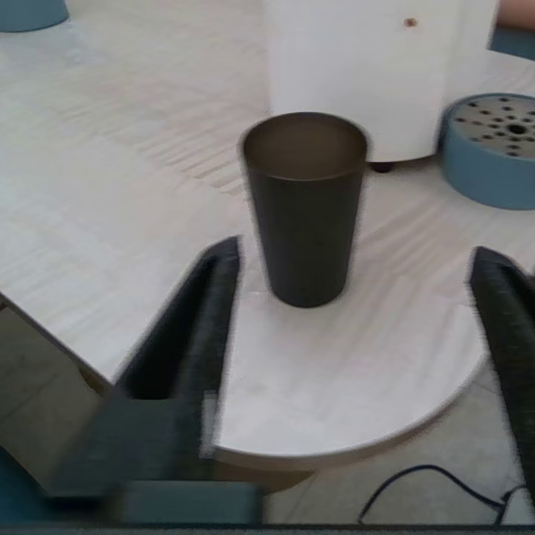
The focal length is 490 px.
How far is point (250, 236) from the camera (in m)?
0.43
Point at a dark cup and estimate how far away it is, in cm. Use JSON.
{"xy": [305, 149], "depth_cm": 32.8}
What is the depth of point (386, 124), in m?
0.45
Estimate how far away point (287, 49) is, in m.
0.44
